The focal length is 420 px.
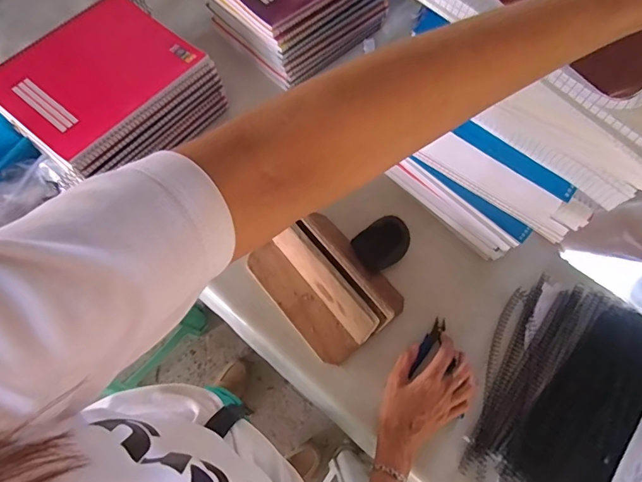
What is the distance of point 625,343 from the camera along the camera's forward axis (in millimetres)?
545

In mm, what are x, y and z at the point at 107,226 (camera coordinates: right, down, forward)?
(-88, -6, 173)

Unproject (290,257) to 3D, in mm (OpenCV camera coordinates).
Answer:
(-40, 22, 561)

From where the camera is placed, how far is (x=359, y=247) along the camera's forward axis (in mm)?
590

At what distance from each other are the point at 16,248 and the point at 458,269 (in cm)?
54.5

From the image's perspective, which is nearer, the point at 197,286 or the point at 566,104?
the point at 197,286

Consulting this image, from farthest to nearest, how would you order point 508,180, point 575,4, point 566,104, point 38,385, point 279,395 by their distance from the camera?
point 279,395
point 508,180
point 566,104
point 575,4
point 38,385

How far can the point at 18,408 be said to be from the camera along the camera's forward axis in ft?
0.512

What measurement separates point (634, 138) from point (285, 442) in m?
1.160

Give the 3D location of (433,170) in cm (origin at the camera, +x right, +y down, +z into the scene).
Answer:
(13.9, -8.7, 51.4)

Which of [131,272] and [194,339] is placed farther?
[194,339]

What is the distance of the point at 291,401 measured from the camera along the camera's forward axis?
125.1 cm

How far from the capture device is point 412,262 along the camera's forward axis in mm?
600

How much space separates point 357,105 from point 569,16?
10.6 cm

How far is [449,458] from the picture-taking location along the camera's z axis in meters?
0.509

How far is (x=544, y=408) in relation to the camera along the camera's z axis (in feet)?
1.768

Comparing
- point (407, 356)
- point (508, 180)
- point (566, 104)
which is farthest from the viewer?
point (407, 356)

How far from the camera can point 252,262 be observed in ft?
1.928

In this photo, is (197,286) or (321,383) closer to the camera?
(197,286)

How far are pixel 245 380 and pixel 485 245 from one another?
3.059ft

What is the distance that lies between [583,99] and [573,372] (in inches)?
15.50

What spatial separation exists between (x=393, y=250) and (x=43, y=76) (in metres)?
0.550

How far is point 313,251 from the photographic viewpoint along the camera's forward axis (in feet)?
1.605
